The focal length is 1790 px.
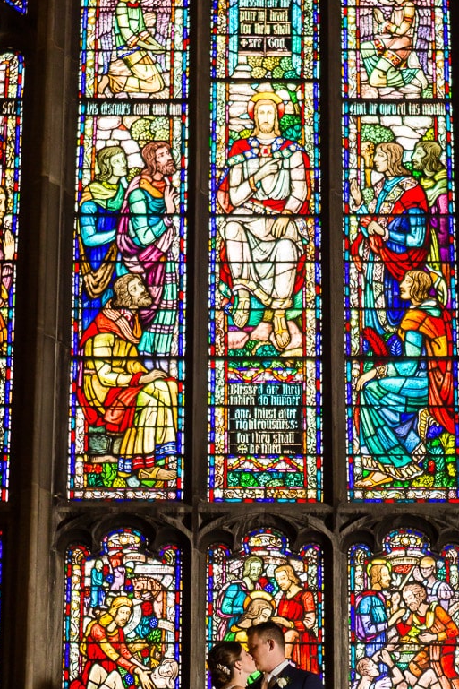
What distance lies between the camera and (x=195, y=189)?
856 cm

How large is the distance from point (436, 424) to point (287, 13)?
223 cm

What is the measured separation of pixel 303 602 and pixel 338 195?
1.97 m

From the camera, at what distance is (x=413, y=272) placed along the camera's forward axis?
848 centimetres

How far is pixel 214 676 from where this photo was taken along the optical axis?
698 centimetres

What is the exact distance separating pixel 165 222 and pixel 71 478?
1323 mm

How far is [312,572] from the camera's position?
7.99 meters

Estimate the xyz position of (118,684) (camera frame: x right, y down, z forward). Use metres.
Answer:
(-0.48, 1.48, 7.82)

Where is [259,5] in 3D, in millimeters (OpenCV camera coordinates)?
(152, -1689, 8956)

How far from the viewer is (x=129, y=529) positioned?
8059 mm

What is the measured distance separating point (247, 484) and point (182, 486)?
0.29 m

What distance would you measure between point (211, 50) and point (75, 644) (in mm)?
2987

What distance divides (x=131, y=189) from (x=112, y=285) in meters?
0.49

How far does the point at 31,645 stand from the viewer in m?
7.71

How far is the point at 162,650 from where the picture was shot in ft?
25.8

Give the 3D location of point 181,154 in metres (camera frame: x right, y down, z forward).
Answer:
(-0.23, -0.92, 8.69)

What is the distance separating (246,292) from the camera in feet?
27.7

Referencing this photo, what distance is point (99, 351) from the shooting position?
27.5 feet
